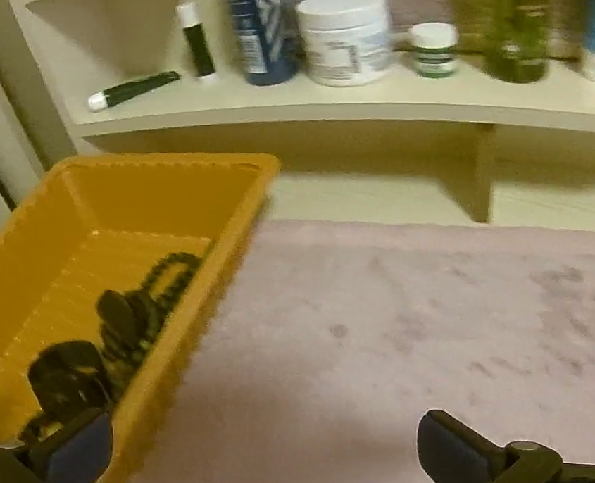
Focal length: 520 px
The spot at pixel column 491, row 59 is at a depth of 326 mm.
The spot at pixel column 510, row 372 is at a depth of 266 mm.
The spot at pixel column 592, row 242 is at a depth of 326 mm.
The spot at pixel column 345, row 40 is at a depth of 330 mm.
